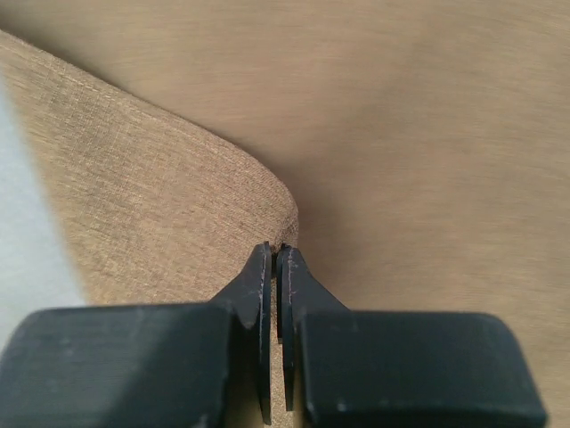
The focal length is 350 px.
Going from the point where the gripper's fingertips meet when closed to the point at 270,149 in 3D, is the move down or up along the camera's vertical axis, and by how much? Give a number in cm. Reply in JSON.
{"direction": "up", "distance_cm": 5.2}

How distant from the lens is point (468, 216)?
17.7cm

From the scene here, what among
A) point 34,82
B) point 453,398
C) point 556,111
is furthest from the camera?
point 34,82

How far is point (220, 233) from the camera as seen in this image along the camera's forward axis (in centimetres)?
19.5

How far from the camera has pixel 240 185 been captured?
0.190 metres

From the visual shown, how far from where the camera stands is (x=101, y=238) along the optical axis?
0.204 m

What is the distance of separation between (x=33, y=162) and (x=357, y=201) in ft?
0.630

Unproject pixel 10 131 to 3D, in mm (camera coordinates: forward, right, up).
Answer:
(208, -166, 49)

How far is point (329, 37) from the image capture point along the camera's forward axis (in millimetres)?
175

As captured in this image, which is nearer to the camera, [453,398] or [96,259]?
[453,398]

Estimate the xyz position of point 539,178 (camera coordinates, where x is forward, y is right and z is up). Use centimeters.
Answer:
(17.1, 12.5, 1.7)

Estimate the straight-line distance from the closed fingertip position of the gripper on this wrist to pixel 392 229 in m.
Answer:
0.067

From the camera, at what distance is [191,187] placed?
0.196 metres

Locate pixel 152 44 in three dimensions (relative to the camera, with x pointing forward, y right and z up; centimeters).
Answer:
(19.0, -7.4, 9.3)

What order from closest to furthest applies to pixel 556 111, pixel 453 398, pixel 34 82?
pixel 453 398 < pixel 556 111 < pixel 34 82

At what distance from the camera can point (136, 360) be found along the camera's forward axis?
0.031 metres

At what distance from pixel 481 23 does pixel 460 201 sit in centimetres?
8.7

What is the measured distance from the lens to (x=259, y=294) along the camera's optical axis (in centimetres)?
9.1

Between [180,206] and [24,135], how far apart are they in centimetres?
10.4

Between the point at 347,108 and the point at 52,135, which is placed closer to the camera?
the point at 347,108

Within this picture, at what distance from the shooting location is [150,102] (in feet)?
0.636

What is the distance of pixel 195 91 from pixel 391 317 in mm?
184

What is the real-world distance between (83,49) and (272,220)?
0.475 ft

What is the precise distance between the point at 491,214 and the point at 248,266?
0.434 ft

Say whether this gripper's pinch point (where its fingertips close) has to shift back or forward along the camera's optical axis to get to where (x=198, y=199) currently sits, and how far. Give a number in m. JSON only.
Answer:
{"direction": "forward", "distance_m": 0.047}

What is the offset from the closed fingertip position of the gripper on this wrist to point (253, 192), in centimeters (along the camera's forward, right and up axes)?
(4.0, -1.5, 3.0)

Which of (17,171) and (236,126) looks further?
(17,171)
